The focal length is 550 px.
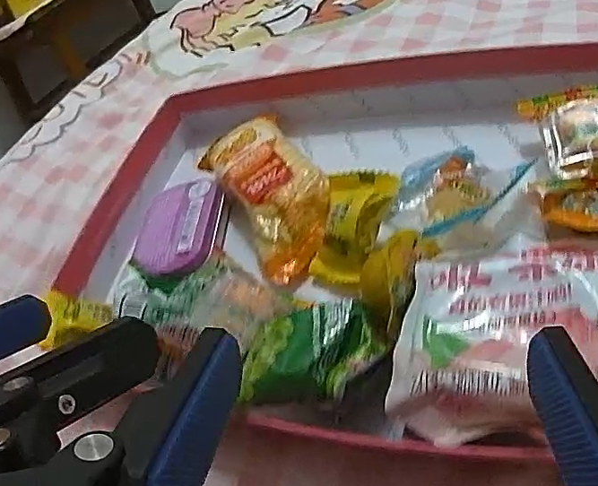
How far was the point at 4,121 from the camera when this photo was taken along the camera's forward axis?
130.2 cm

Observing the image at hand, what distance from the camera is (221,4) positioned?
0.575 m

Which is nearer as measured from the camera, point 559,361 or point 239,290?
point 559,361

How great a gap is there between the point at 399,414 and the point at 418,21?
0.284 m

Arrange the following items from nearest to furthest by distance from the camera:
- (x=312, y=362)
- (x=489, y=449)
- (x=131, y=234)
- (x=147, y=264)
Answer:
(x=489, y=449)
(x=312, y=362)
(x=147, y=264)
(x=131, y=234)

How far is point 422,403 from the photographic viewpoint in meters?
0.149

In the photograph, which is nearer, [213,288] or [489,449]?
[489,449]

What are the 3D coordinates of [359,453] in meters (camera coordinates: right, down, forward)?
(0.019, 0.073, 0.181)

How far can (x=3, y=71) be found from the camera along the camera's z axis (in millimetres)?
1246

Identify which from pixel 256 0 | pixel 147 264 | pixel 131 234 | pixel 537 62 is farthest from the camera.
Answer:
pixel 256 0

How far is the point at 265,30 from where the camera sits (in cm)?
46.4

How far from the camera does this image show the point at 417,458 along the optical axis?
171mm

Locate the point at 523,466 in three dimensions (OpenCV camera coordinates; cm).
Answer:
(6.7, 7.1, 15.2)

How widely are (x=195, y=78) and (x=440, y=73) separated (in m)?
0.243

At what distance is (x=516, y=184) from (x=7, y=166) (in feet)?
1.268

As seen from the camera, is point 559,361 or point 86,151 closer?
point 559,361

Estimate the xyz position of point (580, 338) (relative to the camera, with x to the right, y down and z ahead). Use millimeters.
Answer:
(76, 28, 137)

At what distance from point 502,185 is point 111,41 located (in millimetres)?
1610

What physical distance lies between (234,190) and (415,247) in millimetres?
106

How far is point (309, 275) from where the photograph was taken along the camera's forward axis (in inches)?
9.13

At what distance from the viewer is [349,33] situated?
37.1cm

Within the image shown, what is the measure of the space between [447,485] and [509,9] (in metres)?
0.317

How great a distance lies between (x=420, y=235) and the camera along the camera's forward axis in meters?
0.186
